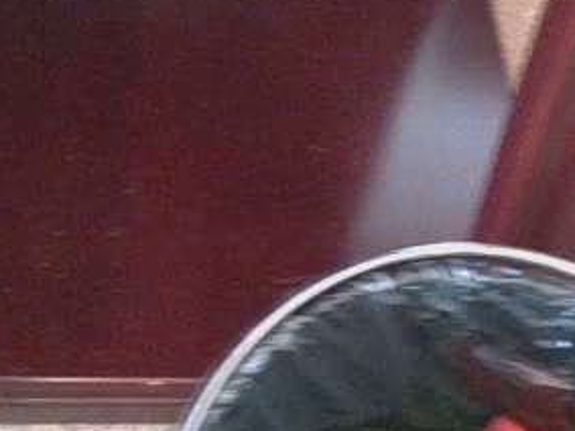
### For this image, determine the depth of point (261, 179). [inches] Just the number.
21.4

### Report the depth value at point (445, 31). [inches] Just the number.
25.1

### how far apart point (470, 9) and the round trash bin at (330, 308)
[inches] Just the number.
17.2

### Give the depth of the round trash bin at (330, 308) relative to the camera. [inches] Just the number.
11.3

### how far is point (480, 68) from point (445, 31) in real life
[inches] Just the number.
1.7

